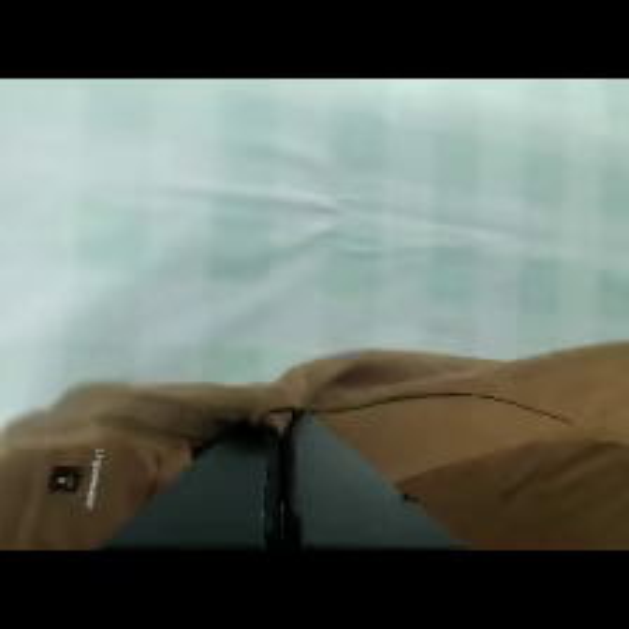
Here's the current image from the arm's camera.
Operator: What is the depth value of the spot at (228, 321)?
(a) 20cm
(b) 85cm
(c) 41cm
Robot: (c) 41cm
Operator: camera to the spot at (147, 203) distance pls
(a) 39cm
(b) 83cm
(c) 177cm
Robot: (a) 39cm
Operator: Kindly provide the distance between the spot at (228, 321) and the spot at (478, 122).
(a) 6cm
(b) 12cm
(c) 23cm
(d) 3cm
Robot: (c) 23cm
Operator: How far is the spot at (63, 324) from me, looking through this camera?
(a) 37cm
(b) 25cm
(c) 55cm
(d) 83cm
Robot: (a) 37cm
